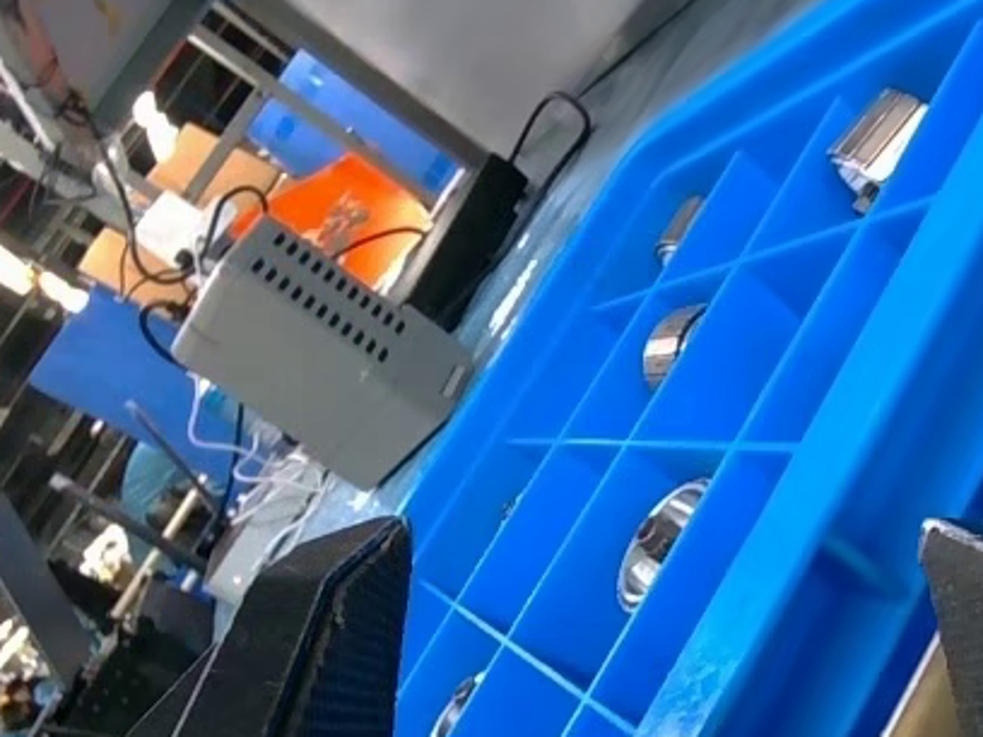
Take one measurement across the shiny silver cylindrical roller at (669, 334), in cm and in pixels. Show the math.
Actual span ≈ 2.3 cm
Opposite edges: (645, 381), (685, 307)
Apparent span = √((685 - 645)² + (381 - 307)²) = 84 px
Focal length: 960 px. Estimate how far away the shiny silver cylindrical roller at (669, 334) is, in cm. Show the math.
Depth = focal length × actual span / apparent span = 960 × 2.3 / 84 = 26.3 cm
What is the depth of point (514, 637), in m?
0.227
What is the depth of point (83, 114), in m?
0.963
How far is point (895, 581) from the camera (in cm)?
12.5
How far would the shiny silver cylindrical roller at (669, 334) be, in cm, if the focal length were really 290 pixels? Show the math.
Depth = focal length × actual span / apparent span = 290 × 2.3 / 84 = 7.9 cm
